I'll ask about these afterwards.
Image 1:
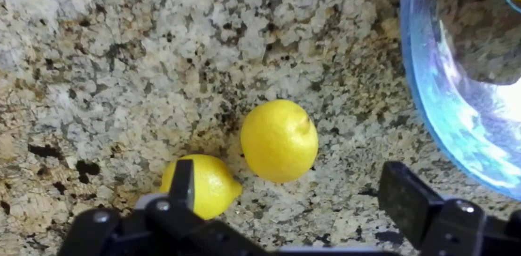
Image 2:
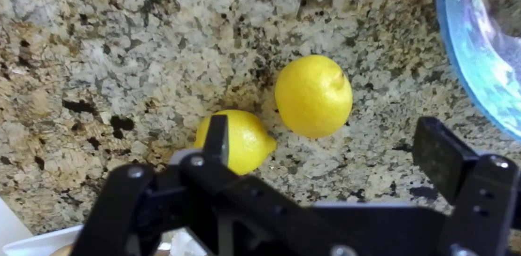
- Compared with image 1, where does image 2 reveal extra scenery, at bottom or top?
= bottom
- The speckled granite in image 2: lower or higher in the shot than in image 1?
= higher
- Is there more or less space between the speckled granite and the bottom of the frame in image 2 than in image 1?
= more
